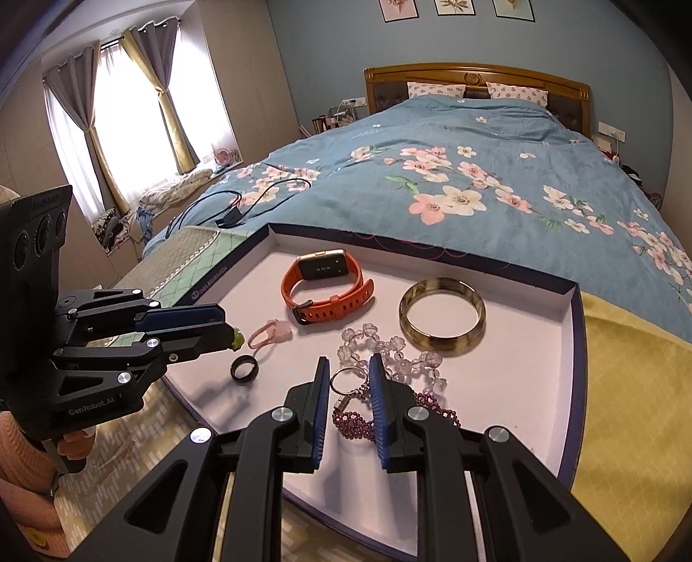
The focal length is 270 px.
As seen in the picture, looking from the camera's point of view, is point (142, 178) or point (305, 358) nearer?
point (305, 358)

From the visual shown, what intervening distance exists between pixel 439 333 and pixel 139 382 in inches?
6.94

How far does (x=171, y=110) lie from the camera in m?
1.505

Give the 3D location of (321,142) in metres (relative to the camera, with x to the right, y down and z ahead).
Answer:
(-0.118, -0.725, 1.071)

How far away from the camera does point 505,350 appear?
0.491ft

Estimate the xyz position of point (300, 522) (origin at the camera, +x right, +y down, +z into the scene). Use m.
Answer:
(-0.025, 0.117, 0.102)

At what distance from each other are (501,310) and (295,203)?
446 millimetres

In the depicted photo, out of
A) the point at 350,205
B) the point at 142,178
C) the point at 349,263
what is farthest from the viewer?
the point at 142,178

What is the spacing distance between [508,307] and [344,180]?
442 millimetres

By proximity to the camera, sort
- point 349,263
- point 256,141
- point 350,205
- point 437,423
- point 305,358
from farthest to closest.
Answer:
point 256,141 > point 350,205 > point 349,263 > point 305,358 > point 437,423

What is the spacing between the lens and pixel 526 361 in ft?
0.459

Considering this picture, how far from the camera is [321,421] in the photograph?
0.083 m

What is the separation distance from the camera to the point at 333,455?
0.127m

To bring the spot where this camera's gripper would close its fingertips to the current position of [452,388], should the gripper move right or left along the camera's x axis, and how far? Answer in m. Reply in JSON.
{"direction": "right", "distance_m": 0.060}

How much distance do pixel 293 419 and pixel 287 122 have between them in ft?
9.694

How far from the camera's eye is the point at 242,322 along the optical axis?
0.214 meters

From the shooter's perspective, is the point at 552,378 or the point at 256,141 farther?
the point at 256,141

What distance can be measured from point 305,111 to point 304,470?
3000mm

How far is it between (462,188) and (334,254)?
373 millimetres

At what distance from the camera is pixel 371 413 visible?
141mm

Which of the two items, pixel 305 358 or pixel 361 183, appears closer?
pixel 305 358

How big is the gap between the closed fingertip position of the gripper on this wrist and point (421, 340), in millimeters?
57

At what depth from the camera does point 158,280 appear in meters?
0.307

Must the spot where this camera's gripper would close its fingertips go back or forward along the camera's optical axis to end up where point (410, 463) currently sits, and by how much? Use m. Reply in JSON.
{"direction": "back", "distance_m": 0.062}

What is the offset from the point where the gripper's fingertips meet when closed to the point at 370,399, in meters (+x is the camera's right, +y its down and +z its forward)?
(0.012, 0.022, 0.018)

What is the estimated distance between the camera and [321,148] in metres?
1.015

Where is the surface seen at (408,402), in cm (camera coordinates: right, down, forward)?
(2.2, 3.7, 8.9)
